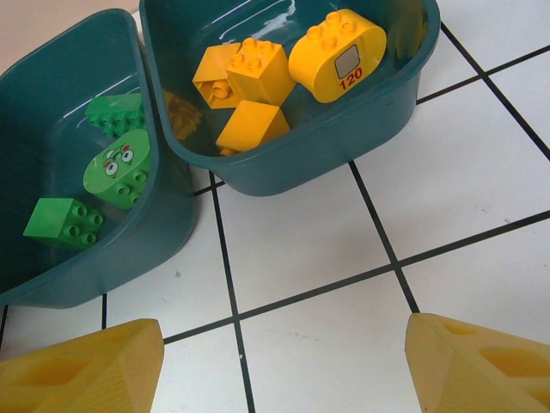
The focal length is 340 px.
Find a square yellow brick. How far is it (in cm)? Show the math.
Position in the image: (259, 75)
Opposite edges: (229, 65), (291, 76)
Apparent span = sqrt((291 - 229)^2 + (76 - 65)^2) = 63 px
Actual span ≈ 4.7 cm
Distance from the camera = focal length * actual span / apparent span = 340 * 4.7 / 63 = 25.4 cm
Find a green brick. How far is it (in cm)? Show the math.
Position in the image: (62, 223)
Opposite edges: (33, 211), (96, 234)
Apparent span = sqrt((96 - 33)^2 + (234 - 211)^2) = 67 px
Actual span ≈ 5.0 cm
Distance from the camera = focal length * actual span / apparent span = 340 * 5.0 / 67 = 25.4 cm
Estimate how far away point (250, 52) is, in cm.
24.3
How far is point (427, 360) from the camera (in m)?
0.080
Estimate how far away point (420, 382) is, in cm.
8.5
